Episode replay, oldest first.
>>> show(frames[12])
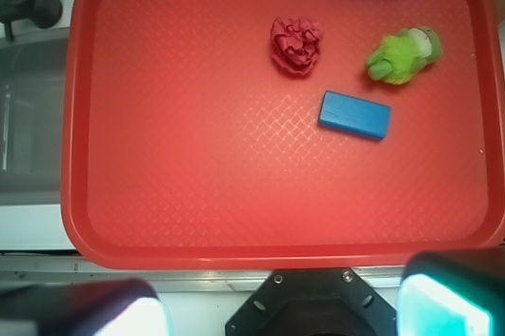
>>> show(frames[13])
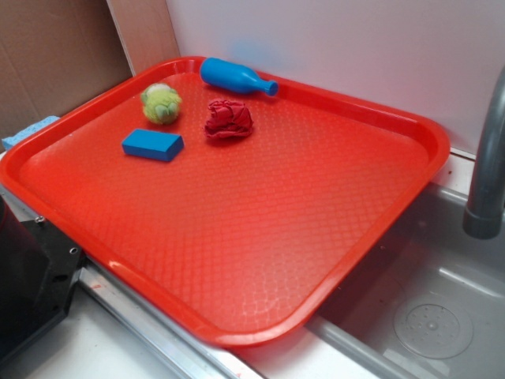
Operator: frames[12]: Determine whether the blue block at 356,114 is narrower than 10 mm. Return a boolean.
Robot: false
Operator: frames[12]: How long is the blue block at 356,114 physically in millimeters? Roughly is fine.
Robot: 63
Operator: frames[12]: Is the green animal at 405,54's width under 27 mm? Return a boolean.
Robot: false
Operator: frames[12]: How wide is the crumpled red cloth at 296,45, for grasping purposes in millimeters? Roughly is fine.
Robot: 45
